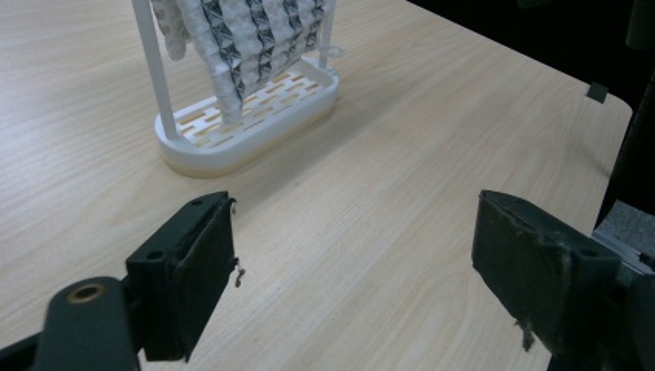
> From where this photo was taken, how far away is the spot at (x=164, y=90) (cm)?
19.5 centimetres
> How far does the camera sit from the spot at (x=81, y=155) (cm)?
23.4 centimetres
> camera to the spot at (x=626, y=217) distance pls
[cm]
119.0 centimetres
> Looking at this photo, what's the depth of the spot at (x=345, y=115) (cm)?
31.1 centimetres
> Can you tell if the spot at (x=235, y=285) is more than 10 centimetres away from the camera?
yes
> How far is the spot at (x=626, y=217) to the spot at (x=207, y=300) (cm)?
156.5 centimetres
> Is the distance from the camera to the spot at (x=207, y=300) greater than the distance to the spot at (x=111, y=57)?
no
